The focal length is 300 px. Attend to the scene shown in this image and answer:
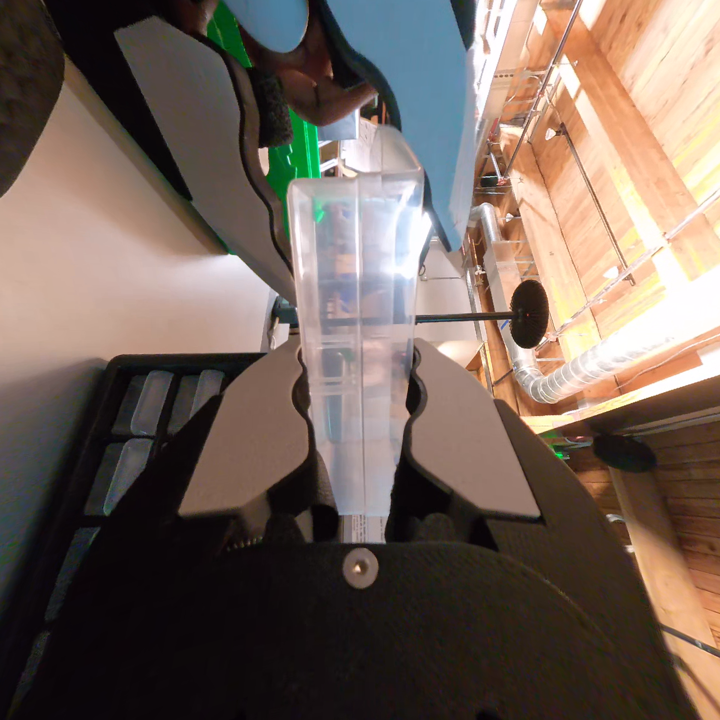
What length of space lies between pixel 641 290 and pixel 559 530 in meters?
3.774

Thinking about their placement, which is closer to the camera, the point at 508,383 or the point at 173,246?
the point at 173,246

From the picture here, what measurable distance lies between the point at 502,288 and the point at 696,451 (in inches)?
91.15

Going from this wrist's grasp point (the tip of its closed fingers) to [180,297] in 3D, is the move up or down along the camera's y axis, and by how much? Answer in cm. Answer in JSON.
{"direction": "up", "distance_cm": 7.1}

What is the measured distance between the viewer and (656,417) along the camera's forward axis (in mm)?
2001

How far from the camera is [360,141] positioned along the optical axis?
1.056 m

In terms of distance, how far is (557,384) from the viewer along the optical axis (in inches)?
108.28

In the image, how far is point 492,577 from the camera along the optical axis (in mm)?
49

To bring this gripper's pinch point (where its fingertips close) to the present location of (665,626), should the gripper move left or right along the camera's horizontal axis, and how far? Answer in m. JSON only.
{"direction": "right", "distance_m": 2.167}

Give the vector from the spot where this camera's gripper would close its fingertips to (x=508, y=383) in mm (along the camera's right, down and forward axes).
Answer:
(2332, 382, 4592)

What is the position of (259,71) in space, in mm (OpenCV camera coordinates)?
(-33, -96, 100)

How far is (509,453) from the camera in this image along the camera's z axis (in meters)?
0.075

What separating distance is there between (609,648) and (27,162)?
1.195 ft

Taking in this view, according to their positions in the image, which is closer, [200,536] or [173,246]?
[200,536]

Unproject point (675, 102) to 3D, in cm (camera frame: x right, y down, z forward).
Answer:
(252.8, -206.8, 242.3)

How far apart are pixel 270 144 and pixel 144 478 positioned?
122mm

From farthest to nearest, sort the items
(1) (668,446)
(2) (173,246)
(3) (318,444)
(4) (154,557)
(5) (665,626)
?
(1) (668,446) → (5) (665,626) → (2) (173,246) → (3) (318,444) → (4) (154,557)

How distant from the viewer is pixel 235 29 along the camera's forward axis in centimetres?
38.4

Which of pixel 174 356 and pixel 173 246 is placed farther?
pixel 173 246

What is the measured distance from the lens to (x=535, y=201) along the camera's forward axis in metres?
4.045

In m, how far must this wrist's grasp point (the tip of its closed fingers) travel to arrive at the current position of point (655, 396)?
2.037

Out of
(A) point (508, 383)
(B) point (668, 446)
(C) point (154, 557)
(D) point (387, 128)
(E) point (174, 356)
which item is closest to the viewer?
(C) point (154, 557)

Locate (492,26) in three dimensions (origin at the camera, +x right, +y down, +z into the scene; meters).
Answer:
(1.915, -4.814, 4.364)

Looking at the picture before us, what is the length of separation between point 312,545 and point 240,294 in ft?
1.871

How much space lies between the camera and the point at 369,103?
2021 mm

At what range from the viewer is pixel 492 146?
4.746 m

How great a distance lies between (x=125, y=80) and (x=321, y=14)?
0.057 m
